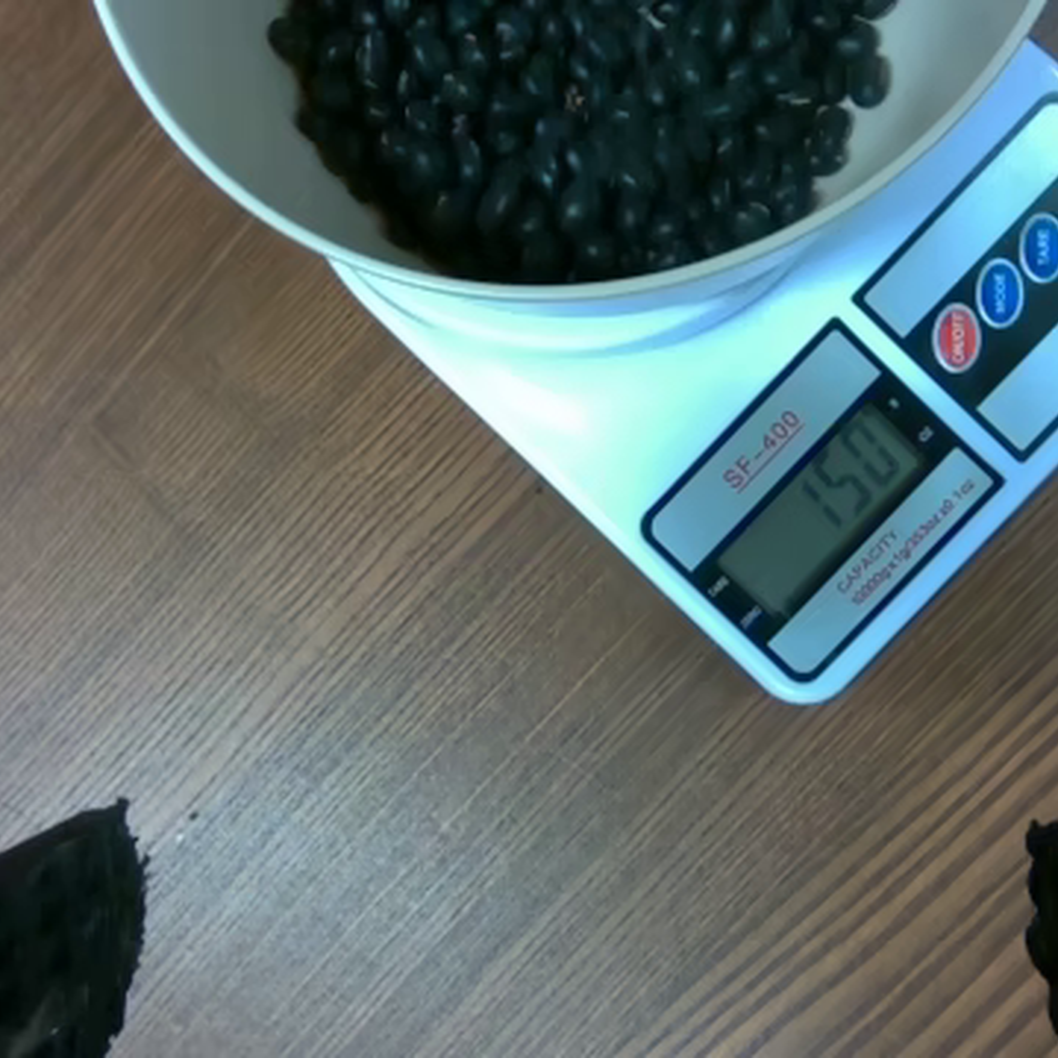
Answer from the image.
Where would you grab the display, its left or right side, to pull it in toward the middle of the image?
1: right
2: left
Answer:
2: left
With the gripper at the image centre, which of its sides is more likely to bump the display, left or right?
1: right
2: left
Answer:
1: right
